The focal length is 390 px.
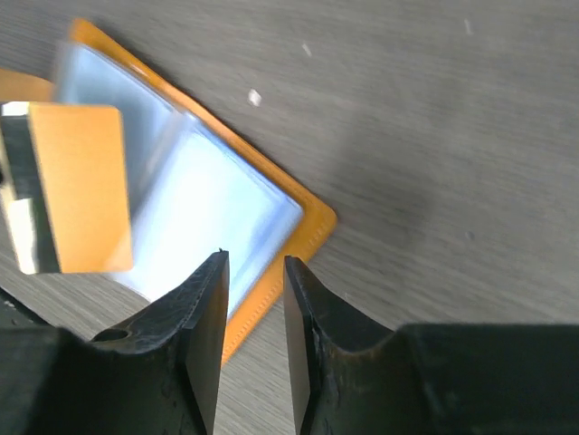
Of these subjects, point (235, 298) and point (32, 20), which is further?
point (32, 20)

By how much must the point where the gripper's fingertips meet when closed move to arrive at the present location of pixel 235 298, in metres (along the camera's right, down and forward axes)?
(-0.011, 0.021, 0.034)

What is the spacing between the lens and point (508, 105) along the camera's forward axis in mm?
132

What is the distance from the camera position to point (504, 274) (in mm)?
143

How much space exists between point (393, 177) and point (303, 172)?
0.118ft

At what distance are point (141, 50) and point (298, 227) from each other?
11.5cm

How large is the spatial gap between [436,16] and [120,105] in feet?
0.45

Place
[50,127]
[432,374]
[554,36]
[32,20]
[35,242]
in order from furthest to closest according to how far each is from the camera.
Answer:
[32,20], [35,242], [50,127], [554,36], [432,374]

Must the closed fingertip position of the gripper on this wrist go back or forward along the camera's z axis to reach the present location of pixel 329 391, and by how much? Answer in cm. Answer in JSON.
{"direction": "back", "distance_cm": 9.4}

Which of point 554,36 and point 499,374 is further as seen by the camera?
point 554,36

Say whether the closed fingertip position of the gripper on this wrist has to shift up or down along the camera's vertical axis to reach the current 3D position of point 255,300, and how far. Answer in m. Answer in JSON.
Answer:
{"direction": "down", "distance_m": 0.021}

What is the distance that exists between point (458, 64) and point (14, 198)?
0.594 ft

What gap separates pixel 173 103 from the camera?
17.6 centimetres

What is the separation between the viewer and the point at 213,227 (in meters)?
0.18

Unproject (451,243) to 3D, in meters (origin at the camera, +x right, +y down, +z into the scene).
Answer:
(0.059, 0.009, 0.148)

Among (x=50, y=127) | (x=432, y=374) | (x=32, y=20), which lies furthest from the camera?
(x=32, y=20)

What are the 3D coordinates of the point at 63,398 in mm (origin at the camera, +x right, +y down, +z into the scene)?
(-20, 16, 33)

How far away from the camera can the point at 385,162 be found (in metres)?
0.15

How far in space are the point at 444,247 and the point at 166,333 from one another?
0.11 m

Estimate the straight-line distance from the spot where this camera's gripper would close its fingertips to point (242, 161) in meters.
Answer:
0.05

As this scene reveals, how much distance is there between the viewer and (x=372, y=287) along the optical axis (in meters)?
0.16

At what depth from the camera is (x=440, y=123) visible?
14.1 centimetres

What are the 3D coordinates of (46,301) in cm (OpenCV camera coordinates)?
(-16.9, 5.8, 25.9)

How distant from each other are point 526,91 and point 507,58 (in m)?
0.01

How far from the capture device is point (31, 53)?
21.5cm

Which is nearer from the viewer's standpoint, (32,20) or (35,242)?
(35,242)

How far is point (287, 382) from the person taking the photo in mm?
191
